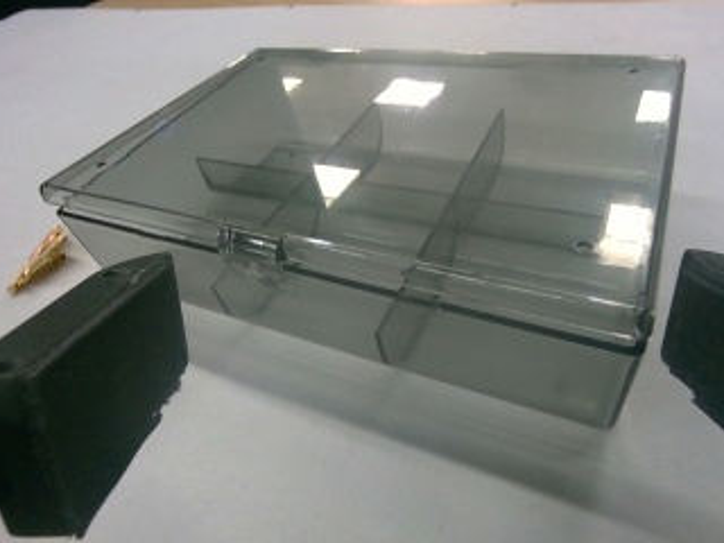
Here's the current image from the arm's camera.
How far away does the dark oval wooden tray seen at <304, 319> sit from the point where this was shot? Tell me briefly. I can't tell, because I don't see any dark oval wooden tray.
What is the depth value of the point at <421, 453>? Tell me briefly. It's about 5.1 inches away.
